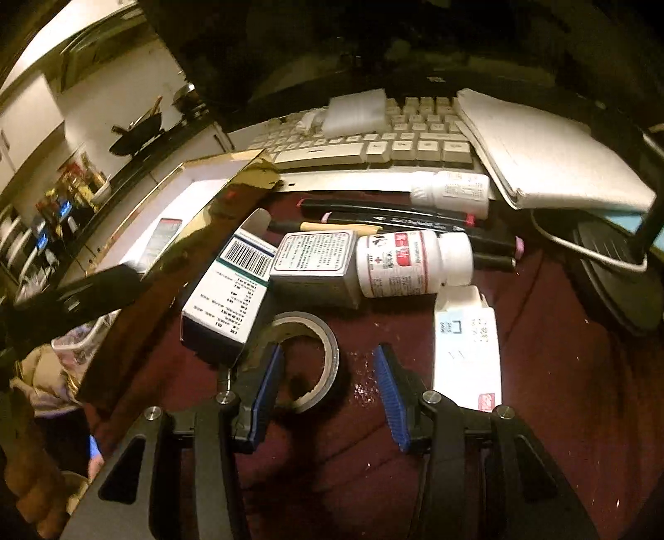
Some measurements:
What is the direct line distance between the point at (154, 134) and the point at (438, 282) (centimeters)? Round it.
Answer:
138 centimeters
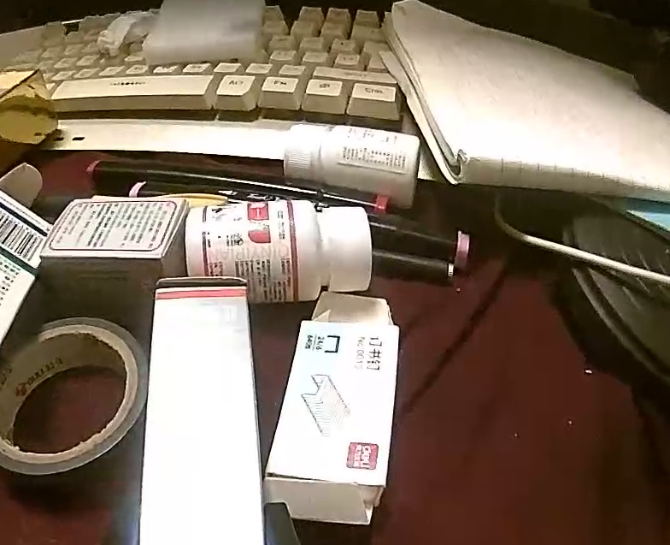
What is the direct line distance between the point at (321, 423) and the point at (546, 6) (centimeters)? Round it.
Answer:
31 centimeters
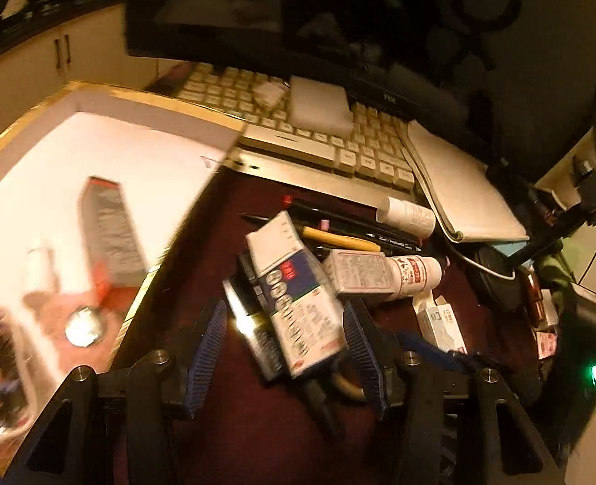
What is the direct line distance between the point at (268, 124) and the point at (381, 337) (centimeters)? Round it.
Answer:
24 centimeters
